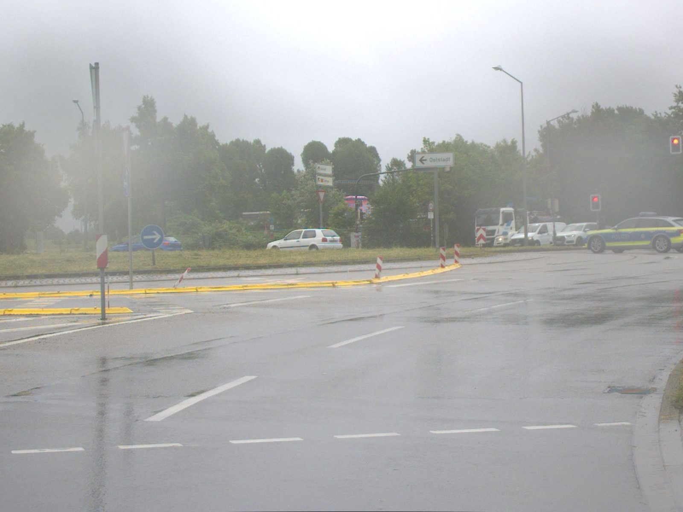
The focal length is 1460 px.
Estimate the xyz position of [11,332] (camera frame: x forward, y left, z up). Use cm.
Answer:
(1898, 427, -99)

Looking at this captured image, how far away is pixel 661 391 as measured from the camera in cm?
1312

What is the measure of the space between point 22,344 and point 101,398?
3960 millimetres

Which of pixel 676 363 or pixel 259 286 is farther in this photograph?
pixel 259 286

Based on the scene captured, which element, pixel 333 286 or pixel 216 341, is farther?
pixel 333 286

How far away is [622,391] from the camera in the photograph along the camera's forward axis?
13022mm

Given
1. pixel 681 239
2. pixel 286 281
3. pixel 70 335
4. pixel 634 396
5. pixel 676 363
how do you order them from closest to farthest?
pixel 634 396, pixel 676 363, pixel 70 335, pixel 286 281, pixel 681 239

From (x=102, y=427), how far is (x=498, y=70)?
26.8 m

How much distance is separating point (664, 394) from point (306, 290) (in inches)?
626

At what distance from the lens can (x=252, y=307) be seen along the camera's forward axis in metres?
23.4

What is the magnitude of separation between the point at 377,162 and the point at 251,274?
13064mm

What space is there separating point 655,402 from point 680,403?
31.6 inches

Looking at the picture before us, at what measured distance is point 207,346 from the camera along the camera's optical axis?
21.4 metres

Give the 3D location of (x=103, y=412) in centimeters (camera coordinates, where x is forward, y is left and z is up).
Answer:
(2125, 346, -226)

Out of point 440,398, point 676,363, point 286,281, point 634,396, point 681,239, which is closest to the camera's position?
point 634,396

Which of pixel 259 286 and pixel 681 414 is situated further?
pixel 259 286

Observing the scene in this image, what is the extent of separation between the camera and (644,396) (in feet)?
41.5

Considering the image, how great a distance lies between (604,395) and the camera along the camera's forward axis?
41.5 ft

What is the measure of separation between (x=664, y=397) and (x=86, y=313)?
11.6m

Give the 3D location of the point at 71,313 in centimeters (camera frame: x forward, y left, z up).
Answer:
(2218, 410, -87)

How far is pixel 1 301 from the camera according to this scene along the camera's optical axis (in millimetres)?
25856

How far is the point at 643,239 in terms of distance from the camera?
5797cm

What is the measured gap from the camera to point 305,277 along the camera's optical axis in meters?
32.6
